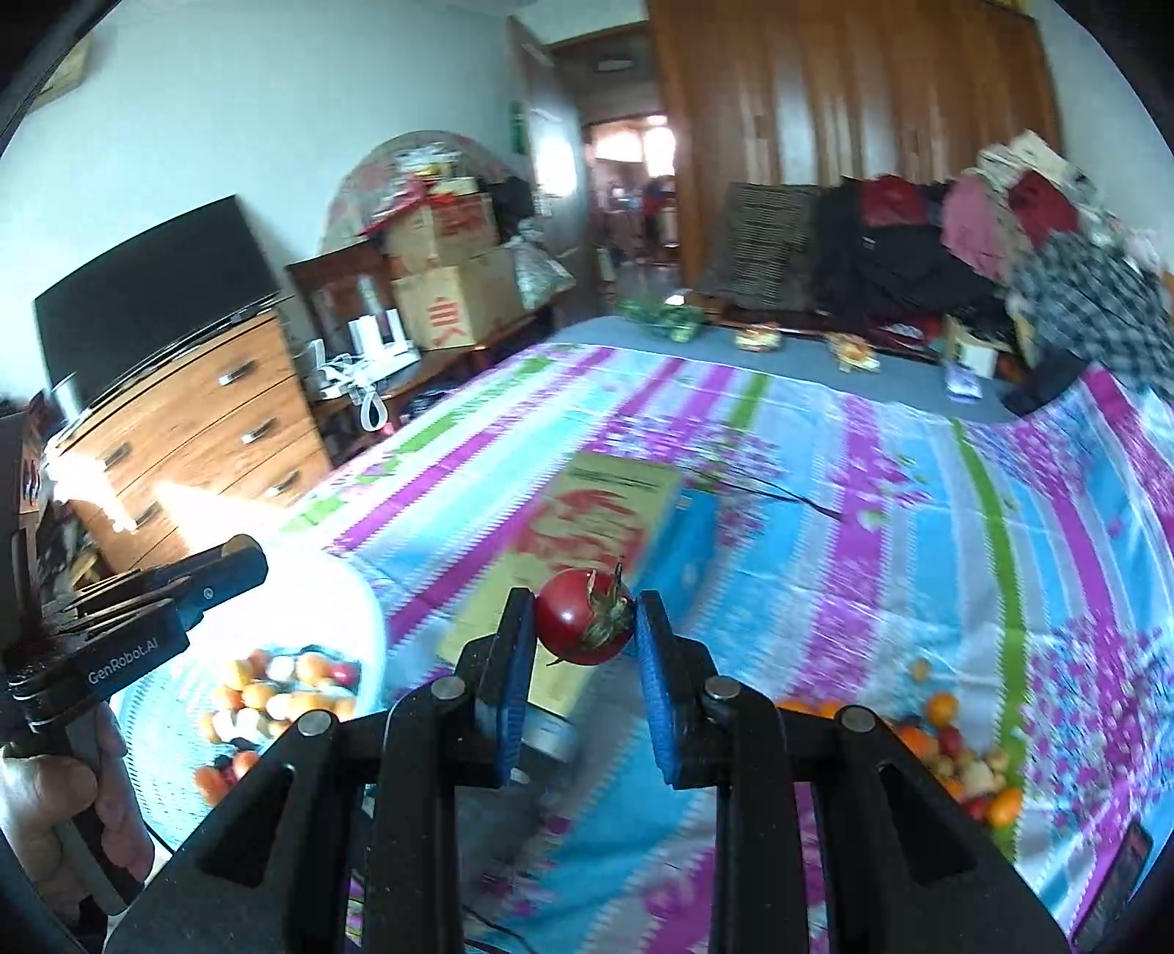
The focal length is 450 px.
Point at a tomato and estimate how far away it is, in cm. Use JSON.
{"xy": [585, 614], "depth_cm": 11.3}
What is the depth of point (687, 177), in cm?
163.5
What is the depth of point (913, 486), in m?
0.556
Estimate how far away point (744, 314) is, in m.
1.576
